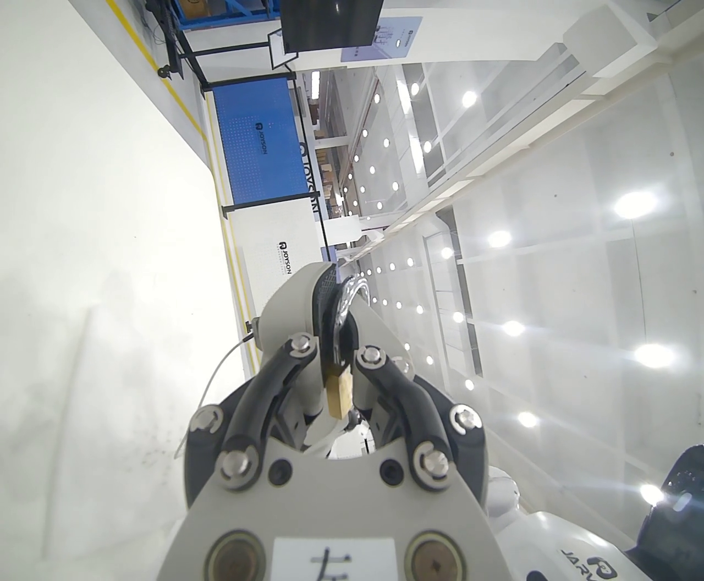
Operator: Nearer to camera: the point at (427,82), or the point at (616,238)?
A. the point at (427,82)
B. the point at (616,238)
Robot: B. the point at (616,238)
Operator: Has the lock located at (339,392) got more than 0.093 metres of space between it and the camera?
A. Yes
B. No
Robot: A. Yes
Operator: Depth-wise, the point at (451,248) or the point at (97,52): which comes first?
A. the point at (451,248)
B. the point at (97,52)
Robot: B. the point at (97,52)
